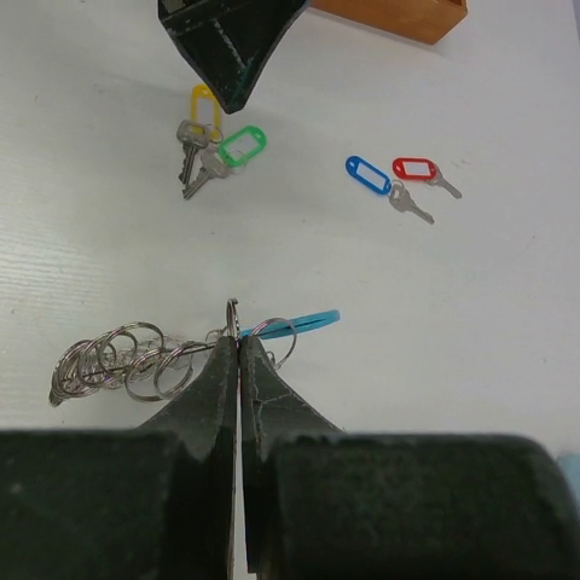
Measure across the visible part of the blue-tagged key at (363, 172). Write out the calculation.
True size ≈ 4.7 cm
Endpoints: (347, 161), (389, 189)
Size in pixels = √((389 - 347)² + (189 - 161)²) = 50 px
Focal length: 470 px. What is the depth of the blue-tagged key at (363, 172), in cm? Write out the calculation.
Distance from the camera = focal length × true size / size in pixels = 470 × 4.7 / 50 = 44.2 cm
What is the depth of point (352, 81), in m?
0.44
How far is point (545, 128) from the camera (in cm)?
55.1
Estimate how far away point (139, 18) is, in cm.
36.0
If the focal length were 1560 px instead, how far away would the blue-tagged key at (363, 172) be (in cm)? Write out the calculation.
Distance from the camera = focal length × true size / size in pixels = 1560 × 4.7 / 50 = 146.6 cm
